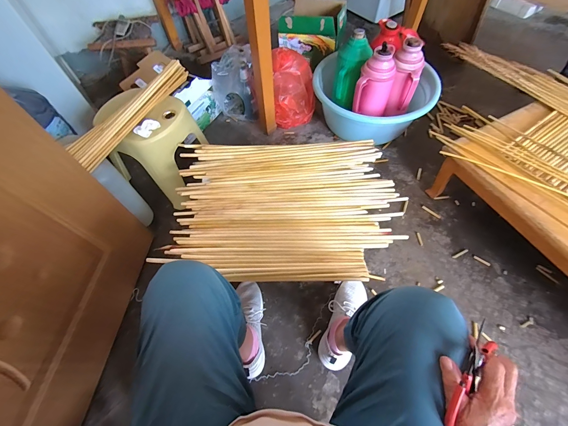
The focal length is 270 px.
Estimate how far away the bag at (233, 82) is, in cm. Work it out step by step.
Opposite edges: (235, 44), (241, 120)
Actual size: about 33.0 cm
Apparent size = sqrt((241 - 235)^2 + (120 - 44)^2) = 76 px
Depth = focal length * actual size / apparent size = 270 * 33.0 / 76 = 117.2 cm
